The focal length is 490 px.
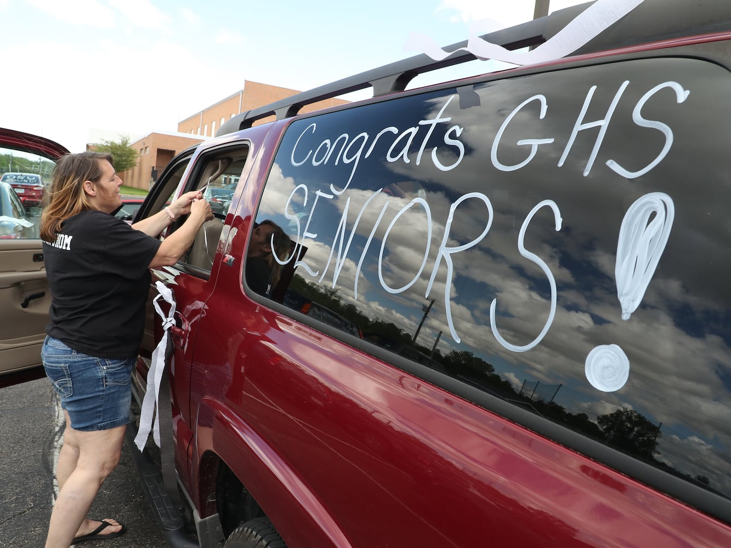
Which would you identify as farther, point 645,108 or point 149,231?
point 149,231

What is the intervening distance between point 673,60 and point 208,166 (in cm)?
239

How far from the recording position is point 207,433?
1.72 metres

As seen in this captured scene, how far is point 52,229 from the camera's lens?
212 cm

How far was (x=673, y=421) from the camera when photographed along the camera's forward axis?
73cm

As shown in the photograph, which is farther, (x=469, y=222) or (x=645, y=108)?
(x=469, y=222)

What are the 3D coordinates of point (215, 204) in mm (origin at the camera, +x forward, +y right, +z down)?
(2751, -855, -398)

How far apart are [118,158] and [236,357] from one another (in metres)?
59.4

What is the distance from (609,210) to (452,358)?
0.40 m

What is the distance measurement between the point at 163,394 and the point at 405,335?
1496mm

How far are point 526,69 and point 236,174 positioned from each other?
189cm

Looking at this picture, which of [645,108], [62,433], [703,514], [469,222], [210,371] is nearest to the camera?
[703,514]

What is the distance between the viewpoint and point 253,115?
2720 mm

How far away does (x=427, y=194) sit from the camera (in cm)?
116

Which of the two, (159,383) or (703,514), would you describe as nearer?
(703,514)

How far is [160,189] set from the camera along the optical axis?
3297 millimetres

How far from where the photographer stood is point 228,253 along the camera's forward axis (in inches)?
74.3

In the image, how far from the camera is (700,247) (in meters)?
0.75

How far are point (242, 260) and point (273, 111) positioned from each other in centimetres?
101

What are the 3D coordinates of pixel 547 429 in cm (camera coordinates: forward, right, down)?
(85, 31, 27)

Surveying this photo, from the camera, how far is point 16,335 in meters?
3.15

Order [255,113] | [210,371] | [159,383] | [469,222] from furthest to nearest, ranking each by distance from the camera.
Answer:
[255,113] > [159,383] > [210,371] > [469,222]

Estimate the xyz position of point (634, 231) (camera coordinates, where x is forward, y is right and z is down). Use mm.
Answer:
(819, 441, -70)
